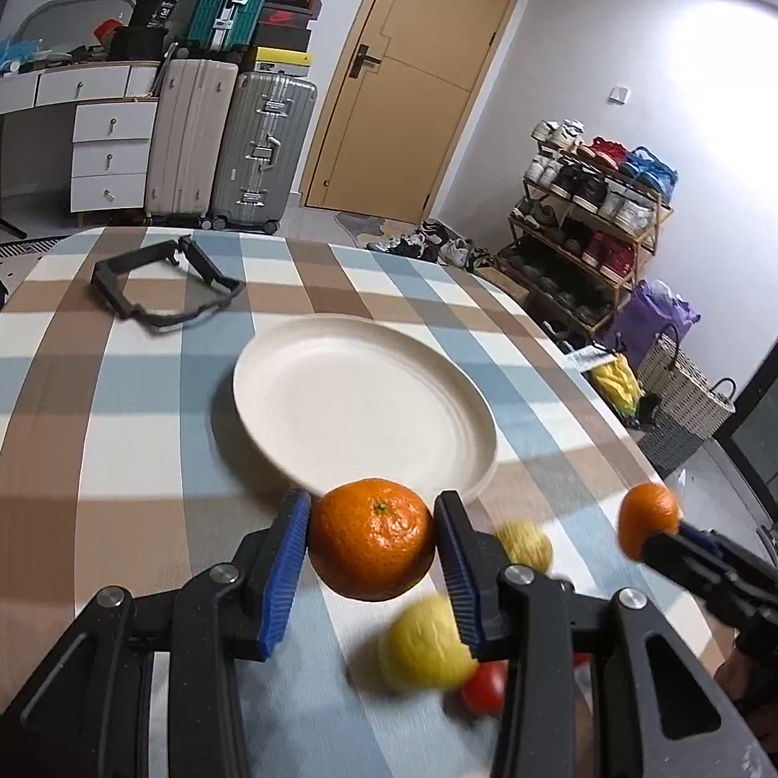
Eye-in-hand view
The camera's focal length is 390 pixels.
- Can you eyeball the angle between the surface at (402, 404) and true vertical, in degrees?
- 87 deg
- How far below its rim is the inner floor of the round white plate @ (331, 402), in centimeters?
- 2.2 centimetres
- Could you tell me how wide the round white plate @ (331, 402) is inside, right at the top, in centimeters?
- 18.0 centimetres
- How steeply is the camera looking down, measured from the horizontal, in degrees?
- 37 deg
